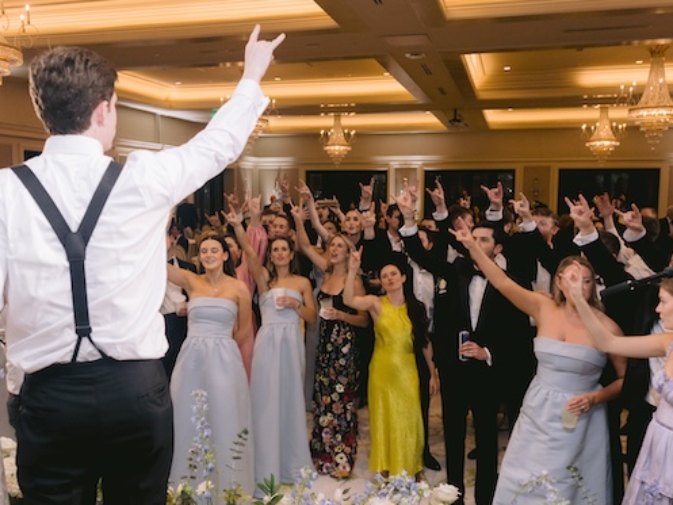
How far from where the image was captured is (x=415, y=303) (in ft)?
13.7

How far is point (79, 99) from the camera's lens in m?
1.40

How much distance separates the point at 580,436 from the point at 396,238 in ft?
12.3

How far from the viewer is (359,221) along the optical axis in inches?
237

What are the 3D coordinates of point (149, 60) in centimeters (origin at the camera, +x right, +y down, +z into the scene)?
(-228, -234, 846)

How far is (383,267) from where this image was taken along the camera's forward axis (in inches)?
166

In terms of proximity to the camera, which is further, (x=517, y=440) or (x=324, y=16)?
(x=324, y=16)

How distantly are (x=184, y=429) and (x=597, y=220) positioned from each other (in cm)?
925

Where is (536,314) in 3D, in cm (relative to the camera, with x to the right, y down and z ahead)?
(94, 29, 325)

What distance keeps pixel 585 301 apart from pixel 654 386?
0.43 meters

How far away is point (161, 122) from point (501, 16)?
883 cm

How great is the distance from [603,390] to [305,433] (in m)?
1.96

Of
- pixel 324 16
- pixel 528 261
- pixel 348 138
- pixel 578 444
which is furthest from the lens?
pixel 348 138

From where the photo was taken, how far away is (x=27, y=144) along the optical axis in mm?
10594

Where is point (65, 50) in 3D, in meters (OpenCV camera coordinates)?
(-0.54, -0.40, 1.38)

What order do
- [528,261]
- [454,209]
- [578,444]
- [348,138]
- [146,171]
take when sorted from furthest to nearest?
1. [348,138]
2. [454,209]
3. [528,261]
4. [578,444]
5. [146,171]

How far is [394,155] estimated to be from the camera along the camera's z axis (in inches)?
654

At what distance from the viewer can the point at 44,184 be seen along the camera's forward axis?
1360mm

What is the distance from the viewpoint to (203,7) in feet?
23.8

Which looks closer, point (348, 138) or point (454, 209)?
point (454, 209)

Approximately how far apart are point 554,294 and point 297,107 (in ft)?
32.8

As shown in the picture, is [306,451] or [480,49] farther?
[480,49]

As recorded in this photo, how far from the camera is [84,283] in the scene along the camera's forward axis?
4.46ft
